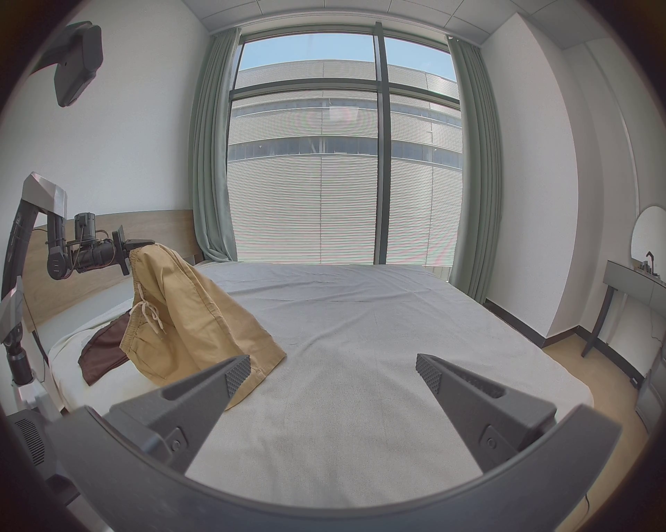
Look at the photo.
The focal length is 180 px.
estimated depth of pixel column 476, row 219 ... 128 centimeters.
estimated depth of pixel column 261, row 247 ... 155 centimeters.
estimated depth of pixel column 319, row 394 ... 35 centimeters.
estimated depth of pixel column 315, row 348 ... 51 centimeters.
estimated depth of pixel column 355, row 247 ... 159 centimeters.
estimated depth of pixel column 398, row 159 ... 131 centimeters.
